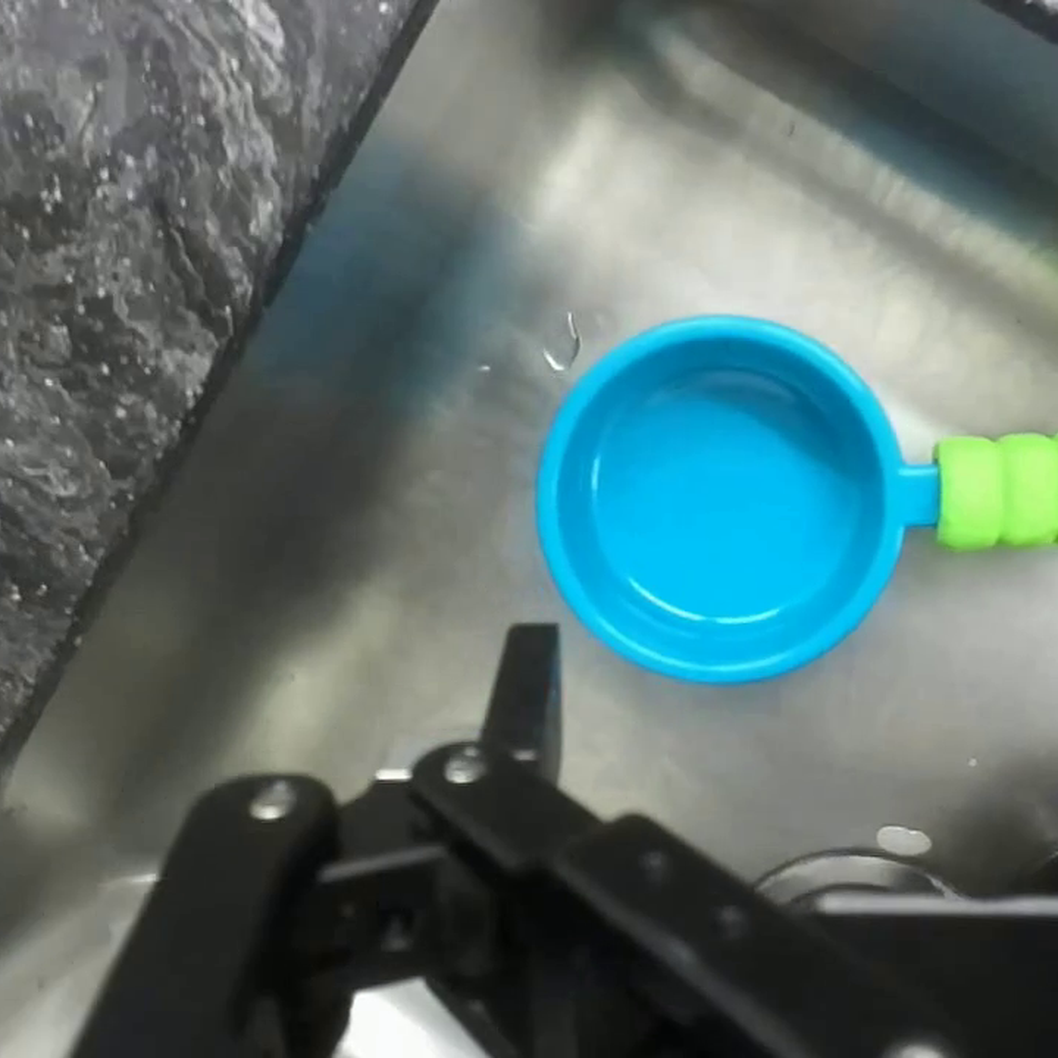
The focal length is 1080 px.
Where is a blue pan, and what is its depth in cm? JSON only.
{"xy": [723, 501], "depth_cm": 37.8}
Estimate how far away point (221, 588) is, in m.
0.36
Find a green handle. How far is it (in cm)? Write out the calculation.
Pixel: (1030, 490)
Opposite edges: (1028, 433), (1031, 545)
Apparent size = √((1031 - 1028)² + (545 - 433)²) = 112 px
Physical size ≈ 3.4 cm
Distance = focal length × physical size / apparent size = 1080 × 3.4 / 112 = 32.8 cm
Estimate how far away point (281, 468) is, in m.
0.34
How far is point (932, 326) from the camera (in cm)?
36.6
